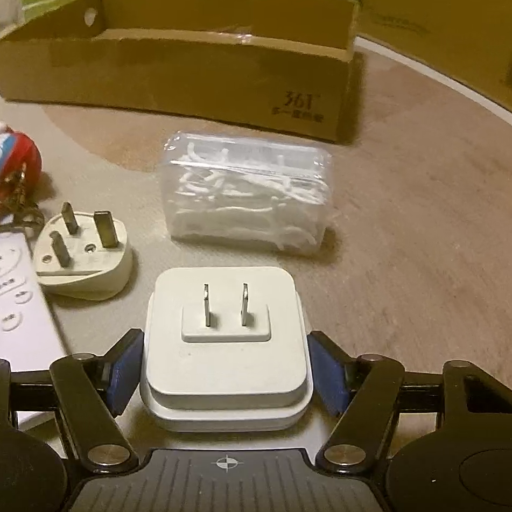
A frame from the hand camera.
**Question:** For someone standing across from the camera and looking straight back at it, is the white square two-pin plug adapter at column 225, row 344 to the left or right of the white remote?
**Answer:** left

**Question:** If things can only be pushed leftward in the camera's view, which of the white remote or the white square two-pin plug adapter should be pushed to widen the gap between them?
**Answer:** the white remote

